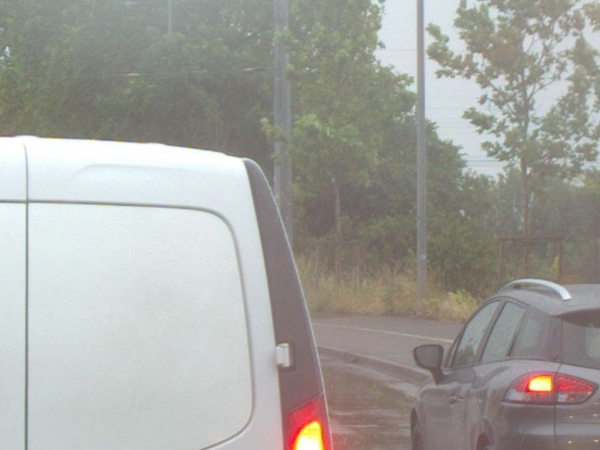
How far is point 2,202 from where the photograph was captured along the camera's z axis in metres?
5.80

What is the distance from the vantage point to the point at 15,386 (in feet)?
18.8

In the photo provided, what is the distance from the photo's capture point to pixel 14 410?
18.8 ft

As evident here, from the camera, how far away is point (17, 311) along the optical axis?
575 centimetres

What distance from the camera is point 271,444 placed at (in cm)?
584

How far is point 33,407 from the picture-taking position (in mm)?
5772
